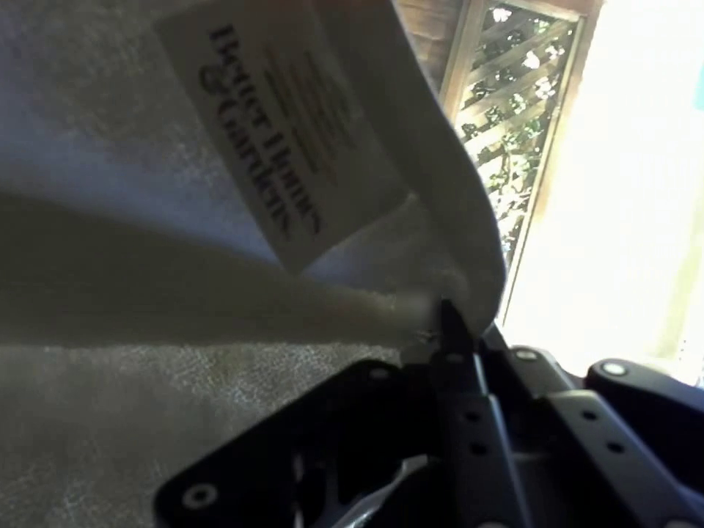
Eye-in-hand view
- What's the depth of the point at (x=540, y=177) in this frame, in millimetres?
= 1497
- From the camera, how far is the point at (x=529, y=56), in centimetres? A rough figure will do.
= 147
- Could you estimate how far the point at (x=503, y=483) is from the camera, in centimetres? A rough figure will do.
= 8
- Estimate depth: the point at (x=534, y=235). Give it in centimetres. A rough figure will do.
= 153
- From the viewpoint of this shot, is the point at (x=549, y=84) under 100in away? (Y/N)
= Y
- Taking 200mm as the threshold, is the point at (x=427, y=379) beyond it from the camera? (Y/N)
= N
